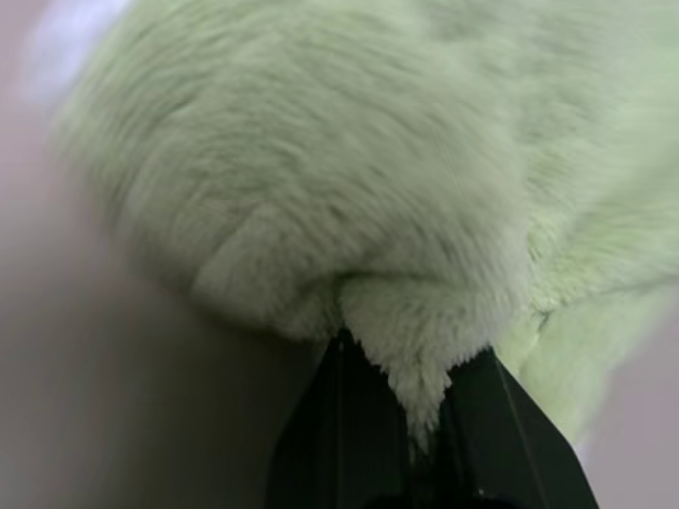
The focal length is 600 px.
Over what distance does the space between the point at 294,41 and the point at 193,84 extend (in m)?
0.013

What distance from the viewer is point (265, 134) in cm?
6.7

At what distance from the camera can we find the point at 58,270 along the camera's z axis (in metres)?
0.081

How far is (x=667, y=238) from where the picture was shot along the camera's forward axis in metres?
0.100

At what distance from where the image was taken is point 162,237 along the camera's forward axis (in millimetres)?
75

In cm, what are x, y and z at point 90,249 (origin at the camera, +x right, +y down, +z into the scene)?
(-3.4, -0.1, 8.1)

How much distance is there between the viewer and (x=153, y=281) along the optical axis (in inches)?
3.15

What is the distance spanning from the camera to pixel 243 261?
2.87 inches

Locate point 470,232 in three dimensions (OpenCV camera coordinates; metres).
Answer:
(0.015, -0.002, 0.068)

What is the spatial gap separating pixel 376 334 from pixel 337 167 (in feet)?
0.063

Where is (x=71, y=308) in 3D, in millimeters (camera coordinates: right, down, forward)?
(-37, 7, 82)

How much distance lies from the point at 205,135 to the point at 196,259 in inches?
0.63

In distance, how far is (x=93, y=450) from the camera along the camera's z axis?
0.266 ft

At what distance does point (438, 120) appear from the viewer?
66mm

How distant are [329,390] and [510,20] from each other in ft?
0.178

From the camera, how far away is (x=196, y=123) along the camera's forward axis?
6.9 cm
